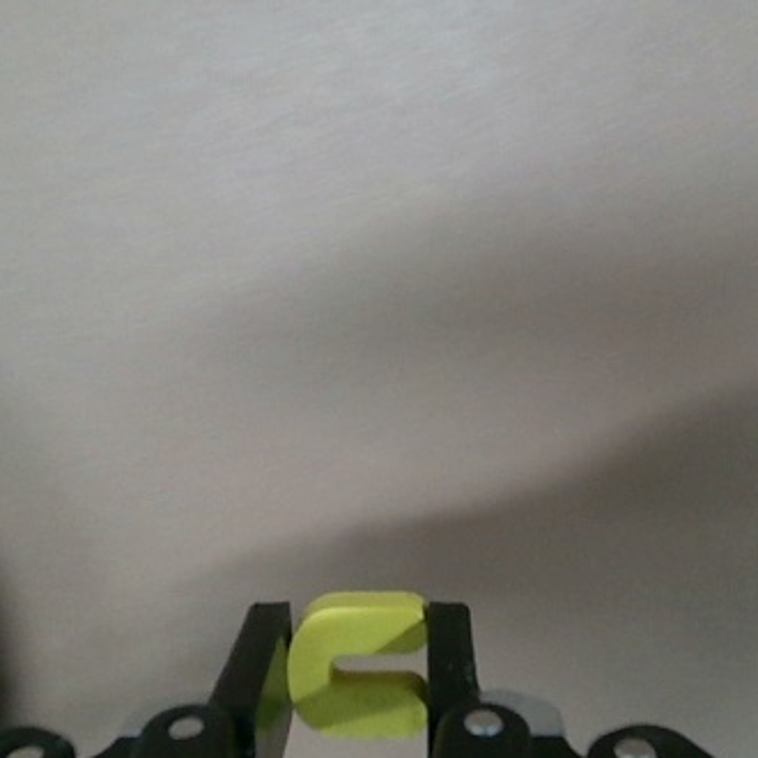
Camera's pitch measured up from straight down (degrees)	15°
